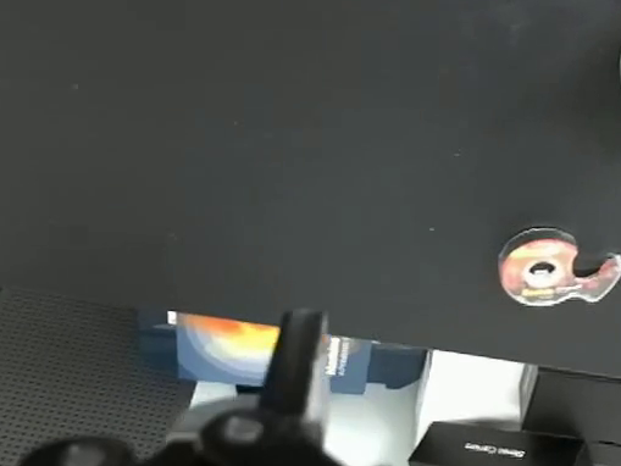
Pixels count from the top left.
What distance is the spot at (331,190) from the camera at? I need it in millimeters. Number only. 681
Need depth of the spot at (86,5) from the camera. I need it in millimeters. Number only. 615
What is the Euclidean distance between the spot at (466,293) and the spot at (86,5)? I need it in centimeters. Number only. 35.9
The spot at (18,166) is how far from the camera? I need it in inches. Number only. 27.6
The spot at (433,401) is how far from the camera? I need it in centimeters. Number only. 111.5
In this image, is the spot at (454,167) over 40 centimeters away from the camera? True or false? True
